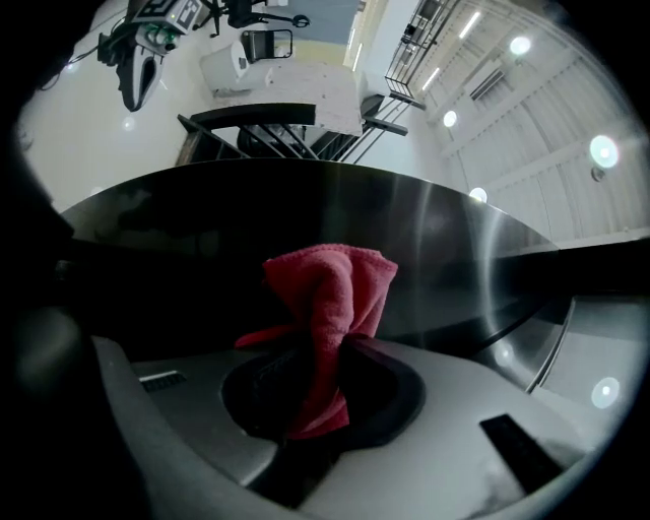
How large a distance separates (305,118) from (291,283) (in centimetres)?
156.9

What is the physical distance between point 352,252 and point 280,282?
0.192ft

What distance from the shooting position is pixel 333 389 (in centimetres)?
8.9

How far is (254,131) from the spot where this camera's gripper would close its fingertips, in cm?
199.3

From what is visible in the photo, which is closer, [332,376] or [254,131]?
[332,376]

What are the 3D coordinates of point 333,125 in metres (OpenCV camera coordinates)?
(0.077, -1.340, 1.303)

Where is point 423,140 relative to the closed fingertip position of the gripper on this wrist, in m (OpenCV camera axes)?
(2.919, -3.500, 3.403)

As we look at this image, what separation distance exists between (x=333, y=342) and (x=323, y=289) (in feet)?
0.11

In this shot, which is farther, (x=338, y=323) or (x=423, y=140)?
(x=423, y=140)

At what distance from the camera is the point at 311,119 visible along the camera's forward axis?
108.6 cm

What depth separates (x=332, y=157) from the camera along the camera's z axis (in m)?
2.46

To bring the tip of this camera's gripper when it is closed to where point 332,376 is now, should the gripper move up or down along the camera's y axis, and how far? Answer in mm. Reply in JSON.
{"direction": "down", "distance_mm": 29}

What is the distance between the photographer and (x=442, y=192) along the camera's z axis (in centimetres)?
14.4

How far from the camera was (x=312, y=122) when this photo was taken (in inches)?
44.01

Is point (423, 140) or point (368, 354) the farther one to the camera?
point (423, 140)

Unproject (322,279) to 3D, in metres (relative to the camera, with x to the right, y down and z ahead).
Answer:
(-0.003, 0.017, 0.102)

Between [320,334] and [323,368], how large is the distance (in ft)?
0.08

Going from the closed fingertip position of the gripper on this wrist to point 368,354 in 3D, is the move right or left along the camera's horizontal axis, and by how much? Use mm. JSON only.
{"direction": "right", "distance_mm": 29}

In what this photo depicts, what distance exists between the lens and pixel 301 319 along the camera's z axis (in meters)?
0.11

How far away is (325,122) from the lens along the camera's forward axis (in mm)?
1290

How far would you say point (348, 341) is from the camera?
0.282 ft

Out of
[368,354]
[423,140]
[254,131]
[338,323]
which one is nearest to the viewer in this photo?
[368,354]

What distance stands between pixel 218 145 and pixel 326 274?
192.9 cm

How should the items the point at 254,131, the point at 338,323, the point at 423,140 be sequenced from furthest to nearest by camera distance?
the point at 423,140 > the point at 254,131 > the point at 338,323

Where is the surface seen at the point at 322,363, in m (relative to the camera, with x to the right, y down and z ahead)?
(-0.002, 0.070, 0.087)

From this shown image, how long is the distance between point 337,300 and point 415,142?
210.28 inches

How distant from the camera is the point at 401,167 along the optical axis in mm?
3386
